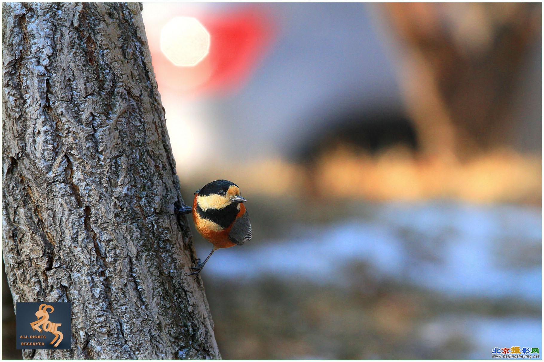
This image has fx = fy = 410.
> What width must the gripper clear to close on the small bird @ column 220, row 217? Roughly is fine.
roughly 0.05 m
